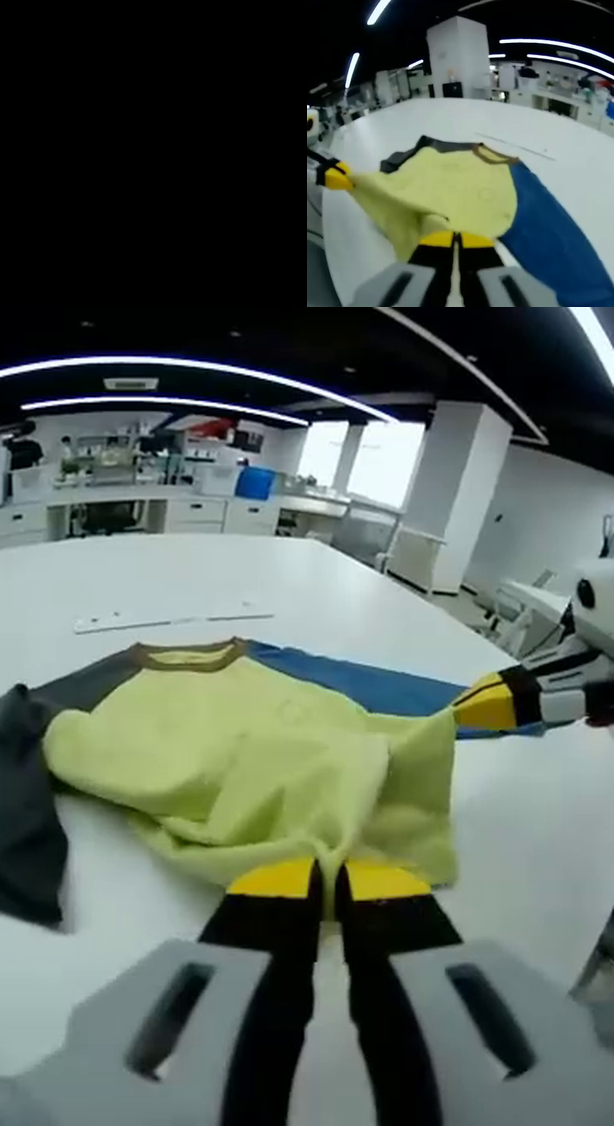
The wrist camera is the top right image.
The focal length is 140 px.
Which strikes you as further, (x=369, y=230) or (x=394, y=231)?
(x=369, y=230)

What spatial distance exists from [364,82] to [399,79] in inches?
57.93

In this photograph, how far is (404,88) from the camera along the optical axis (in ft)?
17.121

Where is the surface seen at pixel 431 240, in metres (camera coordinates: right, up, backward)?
(-0.020, -0.062, -0.086)

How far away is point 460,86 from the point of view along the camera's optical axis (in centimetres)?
244.6

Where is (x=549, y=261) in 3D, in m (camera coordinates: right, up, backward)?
(0.132, -0.150, -0.126)

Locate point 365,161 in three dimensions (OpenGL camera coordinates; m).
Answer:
(-0.329, -0.023, -0.410)

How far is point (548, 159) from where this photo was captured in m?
0.346

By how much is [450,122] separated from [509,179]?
447 mm

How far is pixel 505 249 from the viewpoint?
0.161 m

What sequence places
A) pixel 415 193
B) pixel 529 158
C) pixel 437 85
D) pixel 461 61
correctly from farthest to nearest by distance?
1. pixel 437 85
2. pixel 461 61
3. pixel 529 158
4. pixel 415 193

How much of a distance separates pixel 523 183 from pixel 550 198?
0.226 feet

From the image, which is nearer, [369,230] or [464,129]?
[369,230]

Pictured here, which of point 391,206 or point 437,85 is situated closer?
point 391,206

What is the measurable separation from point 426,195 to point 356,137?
2.415ft

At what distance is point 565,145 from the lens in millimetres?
411

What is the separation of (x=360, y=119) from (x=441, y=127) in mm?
1258

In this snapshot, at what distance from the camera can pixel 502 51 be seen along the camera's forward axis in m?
4.302

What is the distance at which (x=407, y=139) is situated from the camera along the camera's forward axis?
52.9cm

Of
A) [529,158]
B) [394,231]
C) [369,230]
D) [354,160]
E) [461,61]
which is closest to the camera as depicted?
[394,231]

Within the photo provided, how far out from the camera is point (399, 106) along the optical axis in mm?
1412

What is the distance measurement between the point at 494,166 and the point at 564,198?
185mm

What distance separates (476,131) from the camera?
0.540 meters
